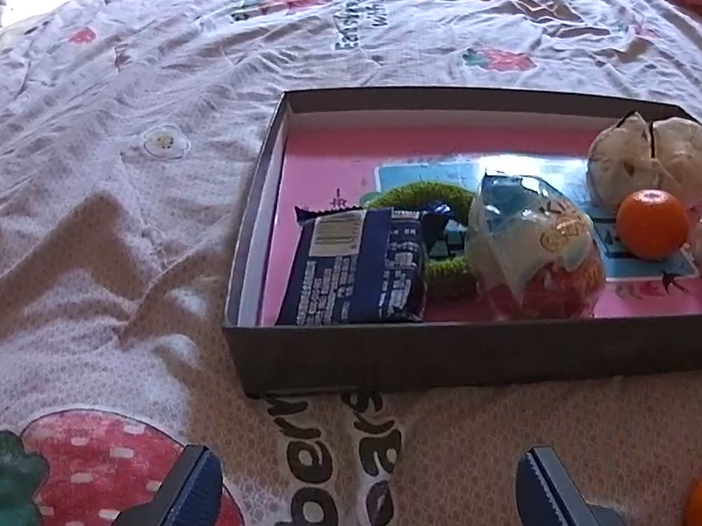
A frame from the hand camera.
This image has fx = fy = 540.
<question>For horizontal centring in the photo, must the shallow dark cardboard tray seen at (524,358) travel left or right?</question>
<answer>left</answer>
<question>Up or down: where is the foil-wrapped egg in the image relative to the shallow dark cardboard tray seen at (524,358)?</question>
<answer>up</answer>
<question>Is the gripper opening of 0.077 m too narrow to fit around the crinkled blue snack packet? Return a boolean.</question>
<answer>False</answer>
